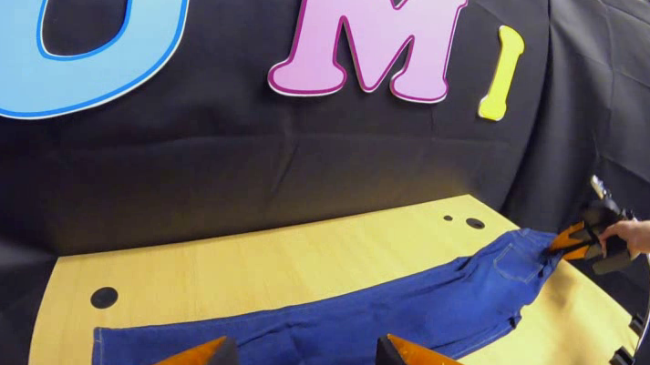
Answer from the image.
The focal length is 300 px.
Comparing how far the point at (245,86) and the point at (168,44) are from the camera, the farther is the point at (245,86).
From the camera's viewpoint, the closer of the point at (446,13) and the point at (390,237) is the point at (446,13).
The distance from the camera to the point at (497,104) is 0.586m.
